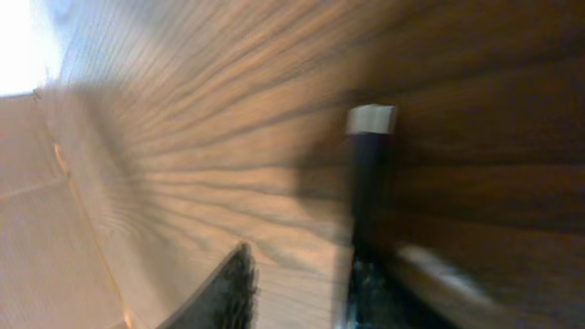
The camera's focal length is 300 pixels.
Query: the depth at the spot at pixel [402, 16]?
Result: 64 millimeters
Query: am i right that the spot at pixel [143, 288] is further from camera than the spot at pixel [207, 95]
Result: Yes
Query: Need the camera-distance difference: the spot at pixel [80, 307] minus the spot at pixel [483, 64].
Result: 624 millimeters
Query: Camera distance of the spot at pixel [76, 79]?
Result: 318 millimeters
